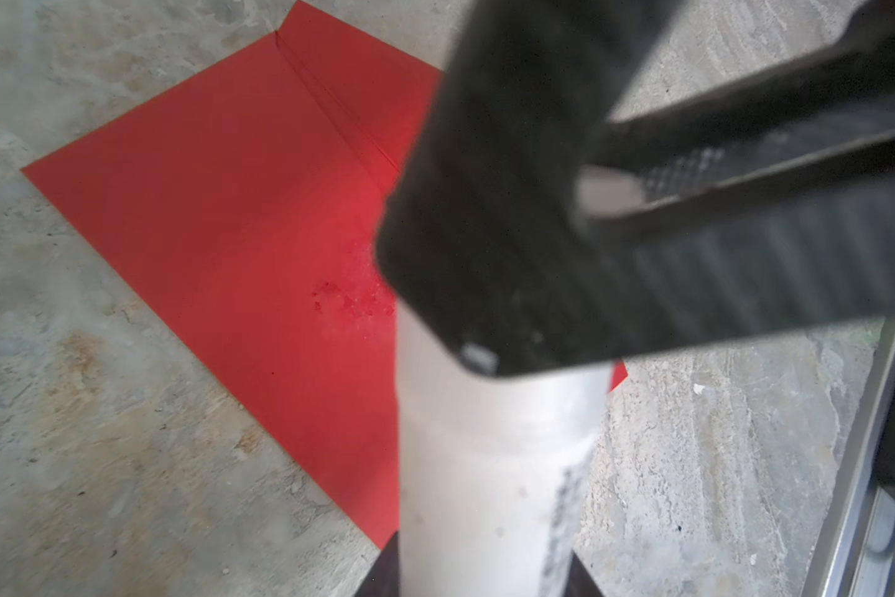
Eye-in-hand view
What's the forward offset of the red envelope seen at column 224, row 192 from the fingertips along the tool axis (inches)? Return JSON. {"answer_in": 4.4}
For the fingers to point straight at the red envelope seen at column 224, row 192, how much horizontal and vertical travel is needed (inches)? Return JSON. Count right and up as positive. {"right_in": -4.0, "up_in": 2.1}
